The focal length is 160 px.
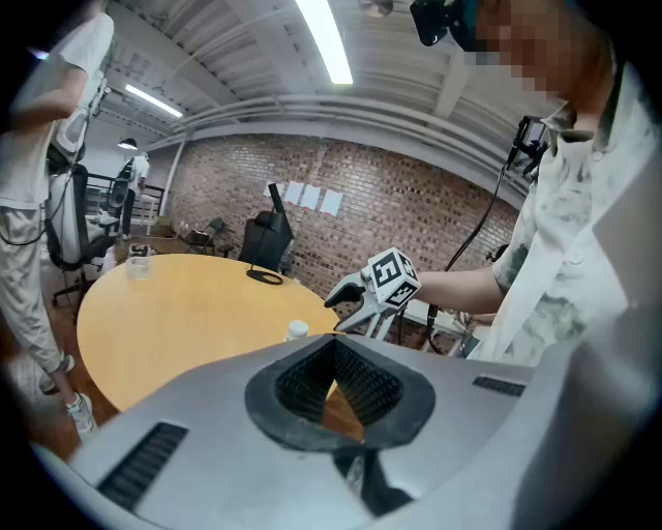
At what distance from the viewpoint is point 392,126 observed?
56.50 inches

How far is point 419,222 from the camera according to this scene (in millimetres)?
1587

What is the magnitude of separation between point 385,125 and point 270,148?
5.670 ft

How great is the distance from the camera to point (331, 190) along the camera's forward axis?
1842mm

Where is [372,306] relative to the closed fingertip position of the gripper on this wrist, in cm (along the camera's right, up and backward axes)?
(7.0, -3.4, -18.5)

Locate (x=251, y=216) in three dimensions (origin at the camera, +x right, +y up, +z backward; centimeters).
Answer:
(-123.7, 69.5, -217.8)

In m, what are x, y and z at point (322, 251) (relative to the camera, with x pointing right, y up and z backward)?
(-0.132, 0.140, -1.900)

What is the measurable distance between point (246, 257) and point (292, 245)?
63.3 centimetres

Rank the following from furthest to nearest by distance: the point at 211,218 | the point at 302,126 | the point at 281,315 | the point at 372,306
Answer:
1. the point at 211,218
2. the point at 302,126
3. the point at 281,315
4. the point at 372,306

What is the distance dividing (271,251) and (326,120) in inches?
77.42

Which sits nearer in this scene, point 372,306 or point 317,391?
point 317,391

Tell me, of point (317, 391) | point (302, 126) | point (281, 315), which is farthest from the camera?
point (302, 126)

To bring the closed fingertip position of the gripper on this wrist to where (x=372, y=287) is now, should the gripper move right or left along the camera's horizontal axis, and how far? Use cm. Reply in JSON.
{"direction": "right", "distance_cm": 7.1}

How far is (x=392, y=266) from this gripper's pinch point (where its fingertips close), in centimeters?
18.0

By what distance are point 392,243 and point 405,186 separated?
0.690 m

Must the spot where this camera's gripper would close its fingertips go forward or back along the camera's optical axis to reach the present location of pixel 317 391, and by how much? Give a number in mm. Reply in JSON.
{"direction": "back", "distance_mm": 26}

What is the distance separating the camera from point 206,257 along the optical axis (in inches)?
32.01

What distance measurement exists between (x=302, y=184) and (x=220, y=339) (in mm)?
2026

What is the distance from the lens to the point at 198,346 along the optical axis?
0.285m

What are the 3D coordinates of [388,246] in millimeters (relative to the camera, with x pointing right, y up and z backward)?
(622, 174, -1693)

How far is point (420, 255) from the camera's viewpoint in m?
1.598

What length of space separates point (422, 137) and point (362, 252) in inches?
60.82

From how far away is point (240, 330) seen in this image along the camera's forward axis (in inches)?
16.19

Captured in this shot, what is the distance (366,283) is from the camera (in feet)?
1.052

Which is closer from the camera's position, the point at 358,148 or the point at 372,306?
the point at 372,306

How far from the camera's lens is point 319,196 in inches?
74.15

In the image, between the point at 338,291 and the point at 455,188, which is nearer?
the point at 338,291
